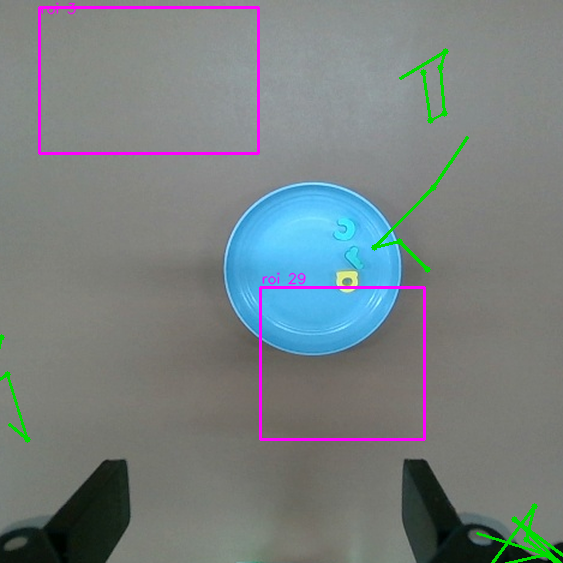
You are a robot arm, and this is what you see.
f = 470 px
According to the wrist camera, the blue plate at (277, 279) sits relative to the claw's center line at 45mm up.
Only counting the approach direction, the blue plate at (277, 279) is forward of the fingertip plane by 383mm.
